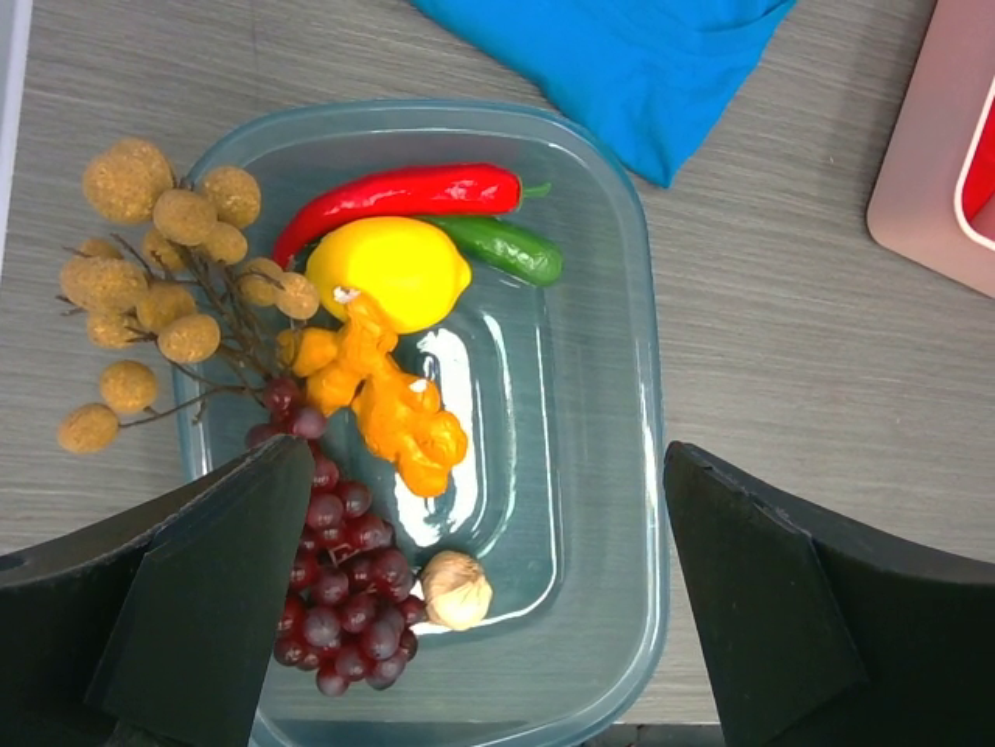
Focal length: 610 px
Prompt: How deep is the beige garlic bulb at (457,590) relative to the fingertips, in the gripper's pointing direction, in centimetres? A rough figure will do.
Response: 5 centimetres

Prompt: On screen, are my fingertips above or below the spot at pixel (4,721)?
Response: Above

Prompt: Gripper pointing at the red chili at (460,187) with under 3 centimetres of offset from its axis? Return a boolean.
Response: False

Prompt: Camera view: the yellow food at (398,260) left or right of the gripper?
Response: Left

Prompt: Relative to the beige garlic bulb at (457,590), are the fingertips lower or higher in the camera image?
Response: Higher

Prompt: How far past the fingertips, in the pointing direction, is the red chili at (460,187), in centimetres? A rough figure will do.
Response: 22 centimetres

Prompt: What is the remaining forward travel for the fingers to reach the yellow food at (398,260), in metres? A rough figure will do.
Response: 0.17 metres

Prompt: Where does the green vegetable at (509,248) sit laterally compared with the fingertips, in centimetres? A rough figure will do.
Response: 1 centimetre to the right

